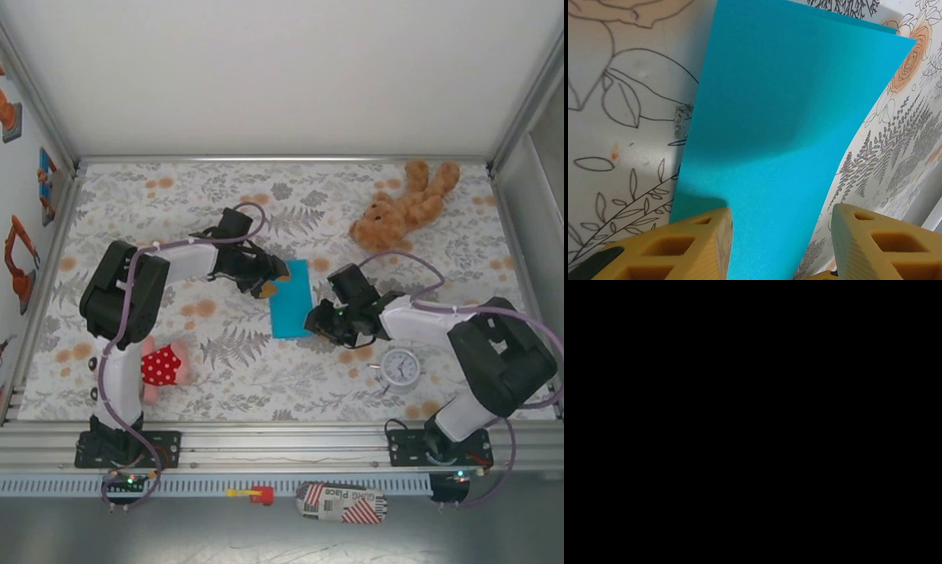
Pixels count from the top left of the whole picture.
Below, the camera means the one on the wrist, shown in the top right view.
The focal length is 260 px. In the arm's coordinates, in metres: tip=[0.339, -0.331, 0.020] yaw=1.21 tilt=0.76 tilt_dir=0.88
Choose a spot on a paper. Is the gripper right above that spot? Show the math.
Paper: pixel (785, 106)
Spot straight below the gripper: (758, 195)
Gap right in the picture ~ 0.013 m
Gap up in the picture ~ 0.037 m
Picture right, in the arm's axes = (cos(yaw), sin(yaw)) = (cos(1.21), sin(1.21)) = (0.353, 0.936)
Picture up, in the arm's axes = (-sin(yaw), cos(yaw)) = (-0.936, 0.353)
Move = gap right * picture right + gap up * picture up = 0.013 * (0.353, 0.936) + 0.037 * (-0.936, 0.353) = (-0.030, 0.025) m
Target = tip + move = (0.339, -0.331) + (-0.030, 0.025) = (0.309, -0.306) m
Length of the move = sqrt((-0.030)**2 + 0.025**2) = 0.039 m
Lined up (within 0.02 m)? 0.039 >= 0.02, so no
